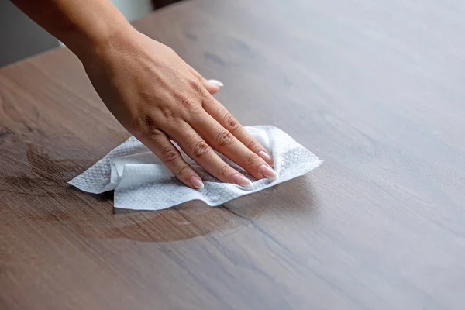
What's the depth of the white tissue in this frame? Use mm.
=> approximately 856 mm
Please, the length of the white tissue? Use mm.
=> approximately 220 mm
